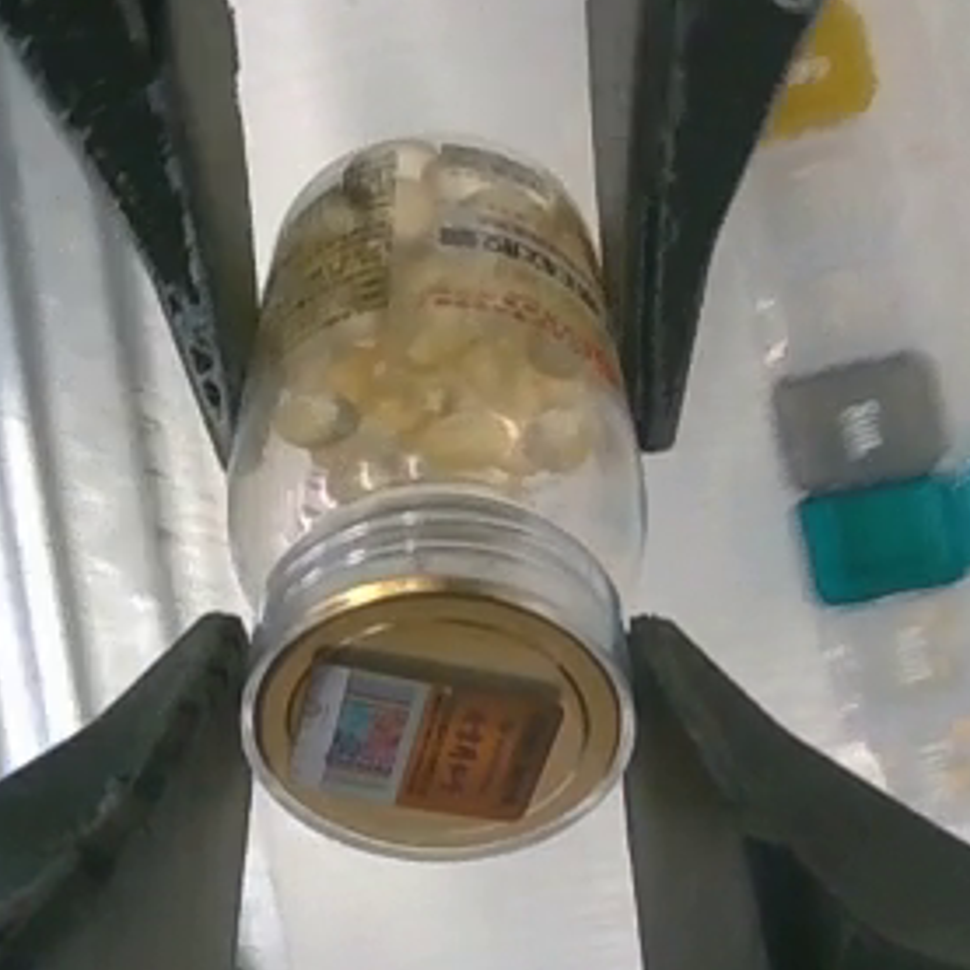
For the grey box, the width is 3.9 cm.
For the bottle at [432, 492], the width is 4.8 cm.
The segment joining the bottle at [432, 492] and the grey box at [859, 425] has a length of 21.4 cm.
